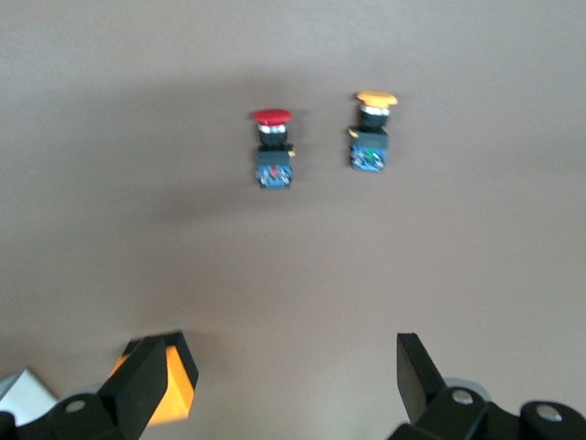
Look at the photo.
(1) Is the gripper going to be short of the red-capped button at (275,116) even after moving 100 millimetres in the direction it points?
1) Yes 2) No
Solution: 1)
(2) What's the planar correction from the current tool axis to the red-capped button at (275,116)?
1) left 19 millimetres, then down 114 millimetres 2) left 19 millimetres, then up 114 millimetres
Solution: 2)
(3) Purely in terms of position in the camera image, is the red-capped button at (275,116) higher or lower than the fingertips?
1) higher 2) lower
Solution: 1)
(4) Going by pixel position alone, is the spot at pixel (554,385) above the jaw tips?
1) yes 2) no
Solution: 2)
